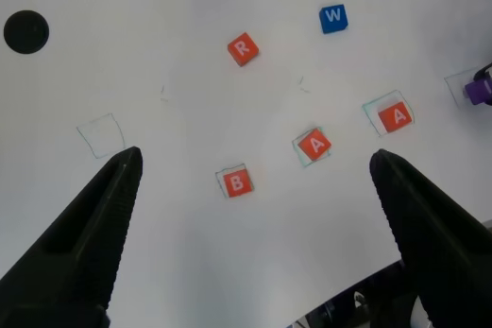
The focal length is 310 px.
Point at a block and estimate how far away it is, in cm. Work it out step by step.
Location: (243, 48)
Endpoints: (235, 39), (250, 59)
Size in the image = sqrt((250 - 235)**2 + (59 - 39)**2) = 25 px
Real size ~ 3.3 cm
Depth = focal length * real size / size in the image = 310 * 3.3 / 25 = 40.9 cm
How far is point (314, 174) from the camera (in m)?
0.406
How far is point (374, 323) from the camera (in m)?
0.398
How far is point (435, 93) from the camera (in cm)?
41.5
